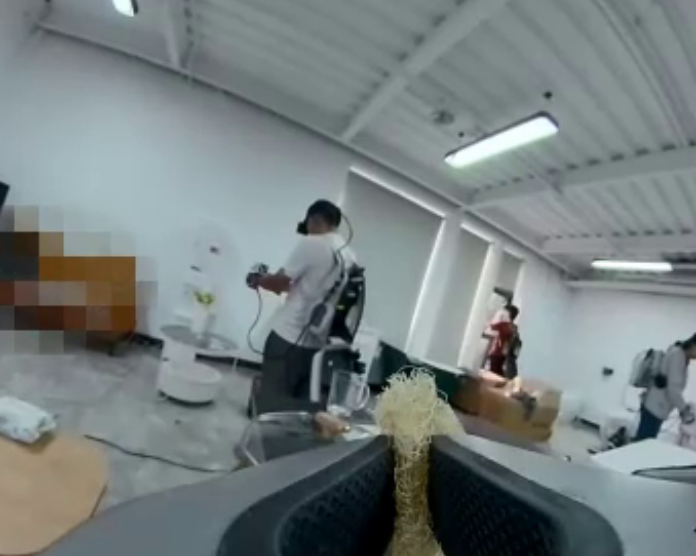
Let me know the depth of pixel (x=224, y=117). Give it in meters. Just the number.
3.05
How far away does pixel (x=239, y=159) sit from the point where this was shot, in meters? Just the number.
3.13
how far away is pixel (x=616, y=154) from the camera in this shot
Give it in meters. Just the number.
1.98
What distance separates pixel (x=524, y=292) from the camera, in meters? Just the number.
4.71
